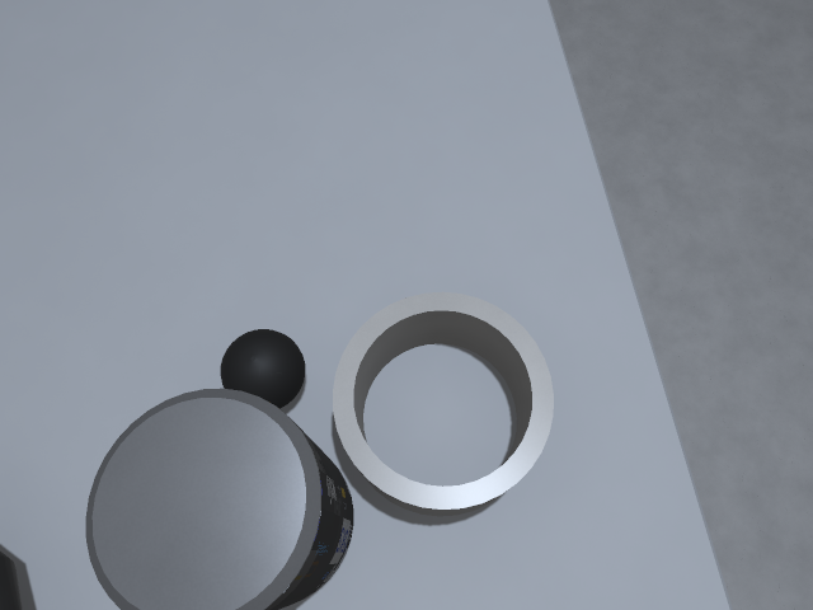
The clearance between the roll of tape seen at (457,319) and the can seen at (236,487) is 0.8 centimetres.
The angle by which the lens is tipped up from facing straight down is 22 degrees.
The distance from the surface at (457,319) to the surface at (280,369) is 8.4 centimetres.
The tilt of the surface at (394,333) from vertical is 0 degrees.
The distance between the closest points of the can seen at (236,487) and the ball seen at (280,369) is 1.1 centimetres.
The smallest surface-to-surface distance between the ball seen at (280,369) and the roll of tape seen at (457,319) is 2.0 centimetres.
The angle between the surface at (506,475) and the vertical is 90 degrees.
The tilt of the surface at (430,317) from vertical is 1 degree.
